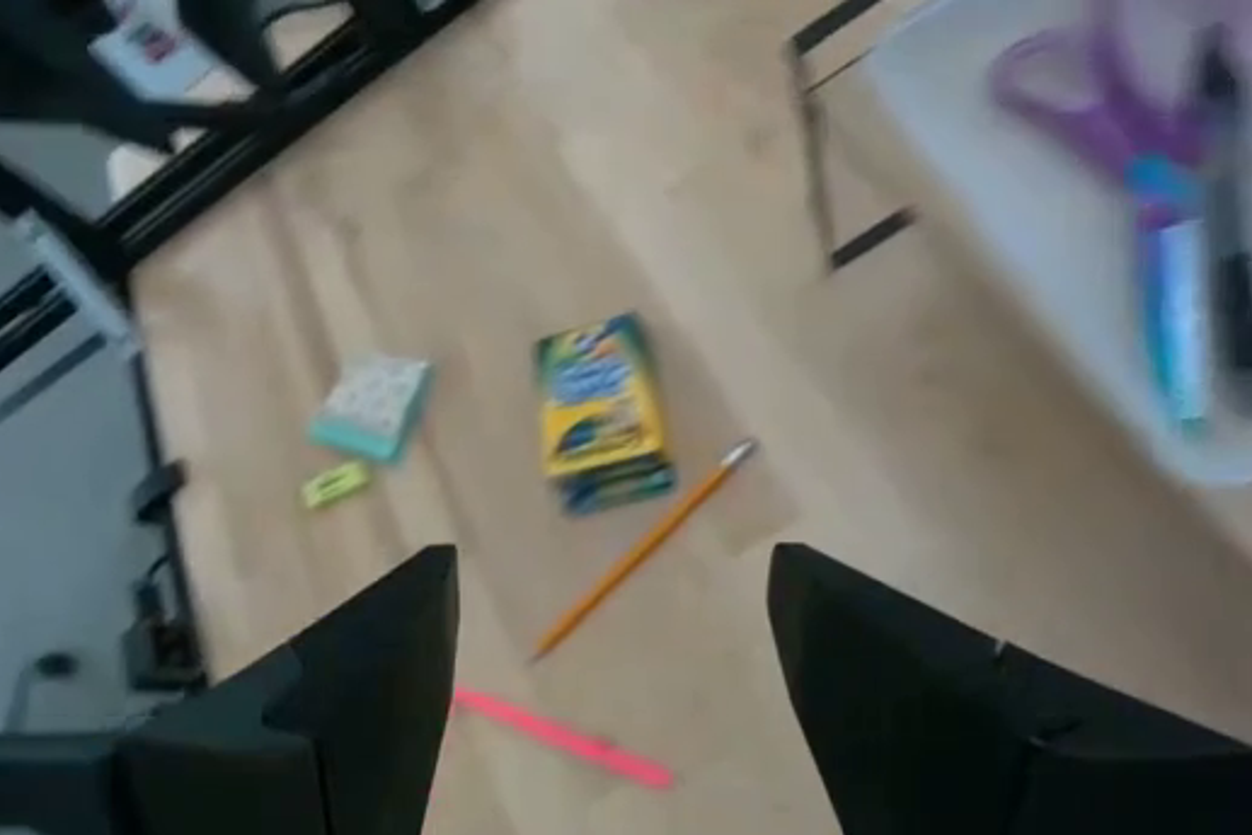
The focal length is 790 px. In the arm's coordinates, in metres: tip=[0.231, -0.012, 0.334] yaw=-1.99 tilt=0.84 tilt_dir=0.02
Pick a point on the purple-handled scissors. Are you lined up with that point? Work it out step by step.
Purple-handled scissors: pixel (1117, 129)
Going straight down, the gripper lands at: (845, 705)
Offset right in the picture ≈ 0.135 m
Offset up in the picture ≈ 0.188 m
Picture right, in the arm's axes = (cos(yaw), sin(yaw)) = (cos(-1.99), sin(-1.99)) = (-0.407, -0.913)
Picture up, in the arm's axes = (-sin(yaw), cos(yaw)) = (0.913, -0.407)
Move = offset right × picture right + offset up × picture up = 0.135 × (-0.407, -0.913) + 0.188 × (0.913, -0.407) = (0.117, -0.200) m
Goal = tip + move = (0.231, -0.012) + (0.117, -0.200) = (0.348, -0.212) m
Length of the move = √(0.117² + (-0.200)²) = 0.232 m
Lined up (within 0.02 m)? 0.232 ≥ 0.02, so no
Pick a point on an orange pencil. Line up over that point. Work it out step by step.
Orange pencil: pixel (744, 446)
Going straight down, the gripper lands at: (845, 705)
Offset right in the picture ≈ -0.037 m
Offset up in the picture ≈ 0.147 m
Picture right, in the arm's axes = (cos(yaw), sin(yaw)) = (cos(-1.99), sin(-1.99)) = (-0.407, -0.913)
Picture up, in the arm's axes = (-sin(yaw), cos(yaw)) = (0.913, -0.407)
Move = offset right × picture right + offset up × picture up = -0.037 × (-0.407, -0.913) + 0.147 × (0.913, -0.407) = (0.149, -0.026) m
Goal = tip + move = (0.231, -0.012) + (0.149, -0.026) = (0.380, -0.038) m
Length of the move = √(0.149² + (-0.026)²) = 0.151 m
Lined up already (within 0.02 m)? 0.151 ≥ 0.02, so no
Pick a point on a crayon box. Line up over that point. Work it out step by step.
Crayon box: pixel (606, 448)
Going straight down, the gripper lands at: (845, 705)
Offset right in the picture ≈ -0.114 m
Offset up in the picture ≈ 0.148 m
Picture right, in the arm's axes = (cos(yaw), sin(yaw)) = (cos(-1.99), sin(-1.99)) = (-0.407, -0.913)
Picture up, in the arm's axes = (-sin(yaw), cos(yaw)) = (0.913, -0.407)
Move = offset right × picture right + offset up × picture up = -0.114 × (-0.407, -0.913) + 0.148 × (0.913, -0.407) = (0.182, 0.044) m
Goal = tip + move = (0.231, -0.012) + (0.182, 0.044) = (0.413, 0.032) m
Length of the move = √(0.182² + 0.044²) = 0.187 m
Lined up already (within 0.02 m)? 0.187 ≥ 0.02, so no
